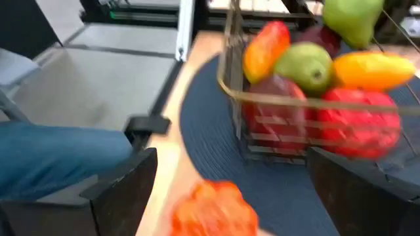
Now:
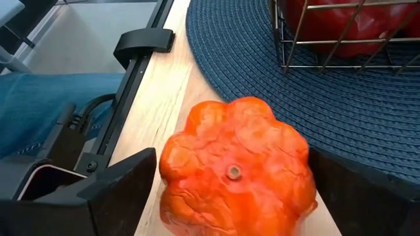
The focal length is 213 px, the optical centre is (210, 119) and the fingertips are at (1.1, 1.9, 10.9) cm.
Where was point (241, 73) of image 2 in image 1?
[216, 158]
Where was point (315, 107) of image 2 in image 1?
[265, 192]
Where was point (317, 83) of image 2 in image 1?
[266, 173]
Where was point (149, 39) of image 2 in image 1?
[151, 124]
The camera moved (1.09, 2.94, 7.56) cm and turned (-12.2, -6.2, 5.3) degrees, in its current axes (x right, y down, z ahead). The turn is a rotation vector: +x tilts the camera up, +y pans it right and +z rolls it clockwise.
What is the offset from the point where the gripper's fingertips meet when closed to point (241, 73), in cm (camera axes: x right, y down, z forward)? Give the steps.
Match in image 1: (216, 158)
Lens distortion: small
Without the rotation = (216, 158) rotated by (12.2, 6.2, -5.3) degrees = (240, 111)
Shift in y = 111 − 73 = 38 px
Pixels from centre = 111 − 119 = -8 px
Depth = (focal length × move down − pixels from centre × move ahead) ÷ shift = (213 × 2.94 − (-8) × 7.56) ÷ 38 = (626.22 − (-60.48)) ÷ 38 = 686.7 ÷ 38 = 18.1 cm
Right of the camera = (x − centre x) × depth ÷ focal length = (241 − 210) × 18.1 ÷ 213 = 2.6 cm
Down from the camera = (y − centre y) × depth ÷ focal length = (73 − 119) × 18.1 ÷ 213 = -3.9 cm
Offset = (right, down, depth) − fingertips = (2.6, -3.9, 18.1) − (1.1, 1.9, 10.9) = (1.5, -5.8, 7.2) cm
Between the fingers? no
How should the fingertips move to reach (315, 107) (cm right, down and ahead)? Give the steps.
Match in image 1: (265, 192)
Lens distortion: small
Without the rotation = (265, 192) rotated by (12.2, 6.2, -5.3) degrees = (292, 139)
Shift in y = 139 − 107 = 32 px
Pixels from centre = 139 − 119 = 20 px
Depth = (focal length × move down − pixels from centre × move ahead) ÷ shift = (213 × 2.94 − 20 × 7.56) ÷ 32 = (626.22 − 151.2) ÷ 32 = 475.02 ÷ 32 = 14.8 cm
Right of the camera = (x − centre x) × depth ÷ focal length = (315 − 210) × 14.8 ÷ 213 = 7.3 cm
Down from the camera = (y − centre y) × depth ÷ focal length = (107 − 119) × 14.8 ÷ 213 = -0.8 cm
Offset = (right, down, depth) − fingertips = (7.3, -0.8, 14.8) − (1.1, 1.9, 10.9) = (6.2, -2.7, 3.9) cm
Between the fingers? no
